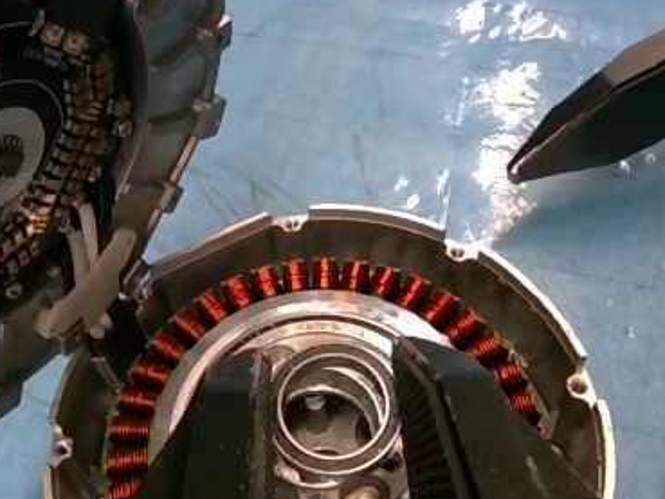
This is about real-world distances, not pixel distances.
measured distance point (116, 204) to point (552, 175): 0.127 metres
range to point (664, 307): 0.172 metres
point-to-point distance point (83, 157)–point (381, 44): 0.148 metres
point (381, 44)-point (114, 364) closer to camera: Point (114, 364)
